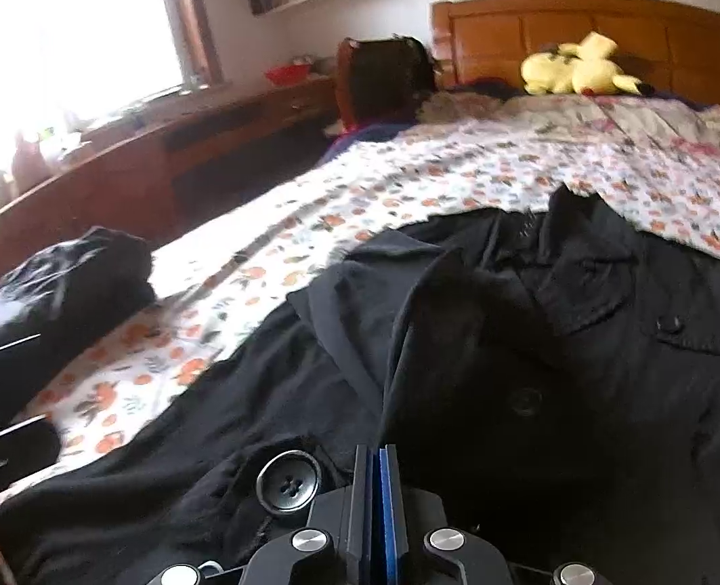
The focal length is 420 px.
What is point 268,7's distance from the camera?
1.813 meters

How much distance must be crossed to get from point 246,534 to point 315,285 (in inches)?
9.49

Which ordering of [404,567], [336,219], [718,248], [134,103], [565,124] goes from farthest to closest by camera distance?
1. [134,103]
2. [565,124]
3. [336,219]
4. [718,248]
5. [404,567]

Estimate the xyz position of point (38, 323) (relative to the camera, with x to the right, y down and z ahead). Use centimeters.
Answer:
(-38.2, 1.9, 38.6)

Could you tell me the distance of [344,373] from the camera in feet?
0.977

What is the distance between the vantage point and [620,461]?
0.176 metres

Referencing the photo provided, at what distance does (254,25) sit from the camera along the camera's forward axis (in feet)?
6.120

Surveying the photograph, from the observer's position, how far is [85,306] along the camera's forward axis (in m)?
0.439

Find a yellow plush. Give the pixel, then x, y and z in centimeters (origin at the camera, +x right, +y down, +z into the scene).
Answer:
(580, 66), at (79.7, -88.4, 123.7)

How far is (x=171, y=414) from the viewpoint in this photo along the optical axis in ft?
0.962

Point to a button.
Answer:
(287, 480)

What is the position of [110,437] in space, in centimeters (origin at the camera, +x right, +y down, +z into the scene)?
(-21.4, 11.4, 29.2)

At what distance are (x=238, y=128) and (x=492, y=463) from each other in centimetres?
154.0

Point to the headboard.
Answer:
(595, 22)

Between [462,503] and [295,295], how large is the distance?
10.73 inches

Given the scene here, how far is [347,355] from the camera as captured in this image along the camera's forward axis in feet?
1.006

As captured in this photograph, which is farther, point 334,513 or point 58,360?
point 58,360

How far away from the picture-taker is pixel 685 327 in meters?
0.259

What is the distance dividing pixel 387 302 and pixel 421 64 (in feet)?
5.418

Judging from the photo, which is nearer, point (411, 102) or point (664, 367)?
point (664, 367)
